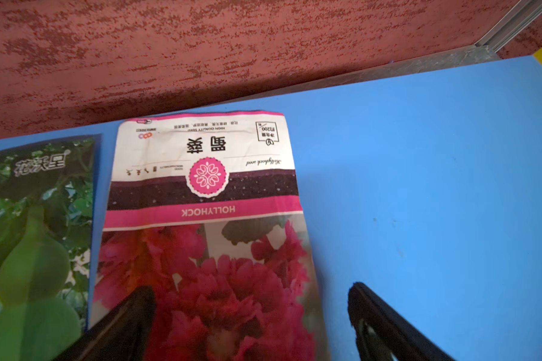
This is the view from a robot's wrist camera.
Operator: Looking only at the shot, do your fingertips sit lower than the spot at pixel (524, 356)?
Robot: no
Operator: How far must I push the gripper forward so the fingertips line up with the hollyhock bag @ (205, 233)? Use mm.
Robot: 25
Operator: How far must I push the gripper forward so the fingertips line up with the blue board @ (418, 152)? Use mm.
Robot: 72
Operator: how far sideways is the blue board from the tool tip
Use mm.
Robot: right: 117
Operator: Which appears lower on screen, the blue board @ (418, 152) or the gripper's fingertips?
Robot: the gripper's fingertips
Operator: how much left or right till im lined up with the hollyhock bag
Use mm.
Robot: left: 25
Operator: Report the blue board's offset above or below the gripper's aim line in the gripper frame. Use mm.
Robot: up: 40
